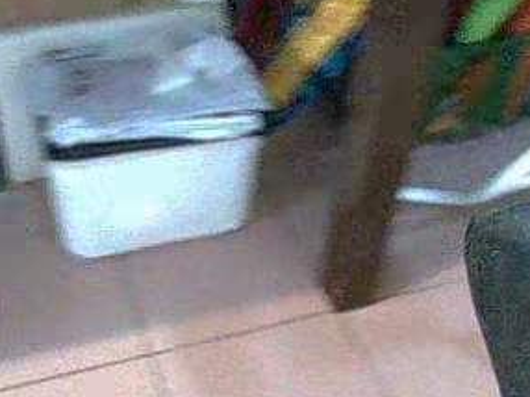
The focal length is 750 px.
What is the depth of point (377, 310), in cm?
101.8
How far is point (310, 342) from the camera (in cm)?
98.1
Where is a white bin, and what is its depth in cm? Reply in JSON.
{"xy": [167, 193], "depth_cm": 103.4}
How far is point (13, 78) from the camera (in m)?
1.097
